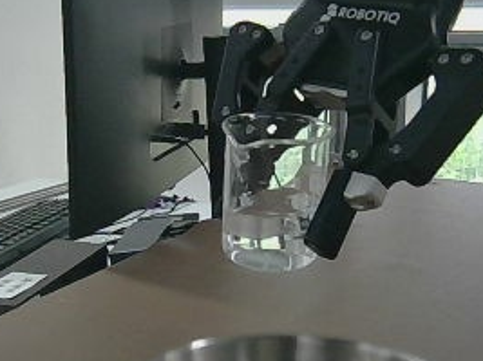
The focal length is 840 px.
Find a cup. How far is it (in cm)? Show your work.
Position in the image: (279, 152)
Edges: (278, 114), (278, 271)
Size in pixels = 271 - 114 = 157 px
True size ≈ 6.7 cm
Depth = focal length * true size / size in pixels = 840 * 6.7 / 157 = 35.8 cm
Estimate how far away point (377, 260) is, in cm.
93.9
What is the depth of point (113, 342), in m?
0.75
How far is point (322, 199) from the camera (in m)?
0.35
